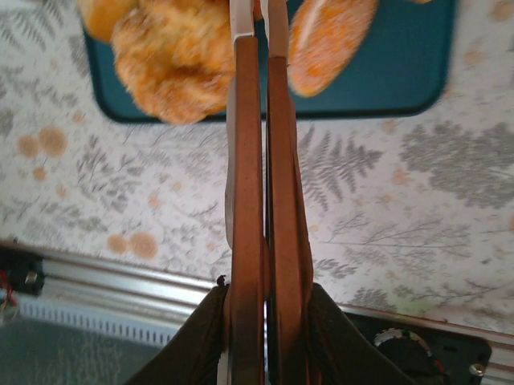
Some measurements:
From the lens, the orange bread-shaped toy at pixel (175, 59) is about 28.4 cm away.
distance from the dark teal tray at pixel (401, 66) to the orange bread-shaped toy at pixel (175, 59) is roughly 21.8 cm
